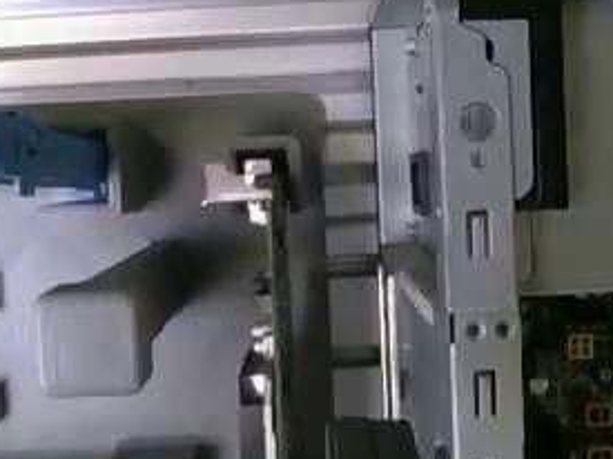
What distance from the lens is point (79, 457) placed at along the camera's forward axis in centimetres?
37.9

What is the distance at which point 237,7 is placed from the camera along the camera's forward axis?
1.224 feet

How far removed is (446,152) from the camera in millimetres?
208

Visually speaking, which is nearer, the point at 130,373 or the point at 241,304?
the point at 130,373

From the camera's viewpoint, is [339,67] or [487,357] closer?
[487,357]

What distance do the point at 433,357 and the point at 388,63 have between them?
165 mm

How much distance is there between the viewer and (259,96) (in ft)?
1.224

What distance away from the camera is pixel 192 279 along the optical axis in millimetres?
373

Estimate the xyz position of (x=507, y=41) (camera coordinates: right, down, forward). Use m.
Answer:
(0.048, -0.045, 0.208)

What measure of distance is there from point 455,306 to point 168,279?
6.89 inches

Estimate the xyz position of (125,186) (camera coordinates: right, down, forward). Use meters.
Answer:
(-0.070, -0.017, 0.342)

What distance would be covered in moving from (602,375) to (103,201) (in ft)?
0.717

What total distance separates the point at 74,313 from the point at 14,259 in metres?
0.149

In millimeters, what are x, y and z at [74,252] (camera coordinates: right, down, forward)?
(-98, 10, 372)

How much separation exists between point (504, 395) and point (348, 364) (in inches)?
6.95

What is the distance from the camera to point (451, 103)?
20.7 centimetres

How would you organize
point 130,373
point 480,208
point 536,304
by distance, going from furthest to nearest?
point 536,304 → point 130,373 → point 480,208

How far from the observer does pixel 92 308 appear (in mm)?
236

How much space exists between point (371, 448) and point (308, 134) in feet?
0.791

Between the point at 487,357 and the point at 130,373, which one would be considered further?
the point at 130,373

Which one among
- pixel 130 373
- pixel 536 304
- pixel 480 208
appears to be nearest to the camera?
pixel 480 208

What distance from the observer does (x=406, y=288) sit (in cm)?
28.7

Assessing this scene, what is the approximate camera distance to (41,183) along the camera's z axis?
26.4 cm
